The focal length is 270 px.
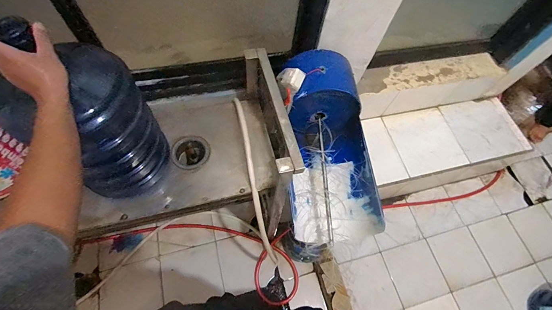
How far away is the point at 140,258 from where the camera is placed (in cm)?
134.1

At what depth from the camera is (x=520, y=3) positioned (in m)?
1.317

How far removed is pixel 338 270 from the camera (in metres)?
1.391

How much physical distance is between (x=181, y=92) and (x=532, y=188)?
2259 millimetres

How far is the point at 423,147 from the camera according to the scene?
1.510 m

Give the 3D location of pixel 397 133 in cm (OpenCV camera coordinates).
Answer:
(69.6, -12.5, 154.8)

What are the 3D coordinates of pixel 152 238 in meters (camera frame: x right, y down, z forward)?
(-0.640, 0.430, 1.390)

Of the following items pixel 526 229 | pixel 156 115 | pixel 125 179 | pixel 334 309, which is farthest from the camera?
pixel 526 229

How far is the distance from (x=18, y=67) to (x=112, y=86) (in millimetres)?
139

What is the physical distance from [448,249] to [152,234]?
1659 millimetres

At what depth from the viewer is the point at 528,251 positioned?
1.584 m

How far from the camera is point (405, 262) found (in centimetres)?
148.3

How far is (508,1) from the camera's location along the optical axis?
52.40 inches

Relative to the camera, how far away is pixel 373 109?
4.854 feet

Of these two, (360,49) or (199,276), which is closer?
(360,49)

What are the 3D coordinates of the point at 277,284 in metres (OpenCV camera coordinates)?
(0.008, 0.668, 1.382)

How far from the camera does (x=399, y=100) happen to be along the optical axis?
1556mm

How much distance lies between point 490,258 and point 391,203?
62.3cm

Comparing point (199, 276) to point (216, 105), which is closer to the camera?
point (216, 105)

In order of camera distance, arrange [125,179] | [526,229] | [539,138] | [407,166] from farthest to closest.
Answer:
[539,138]
[526,229]
[407,166]
[125,179]

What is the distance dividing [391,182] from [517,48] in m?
0.965

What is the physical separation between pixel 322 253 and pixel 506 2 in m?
1.558

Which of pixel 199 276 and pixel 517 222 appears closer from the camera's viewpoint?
pixel 199 276
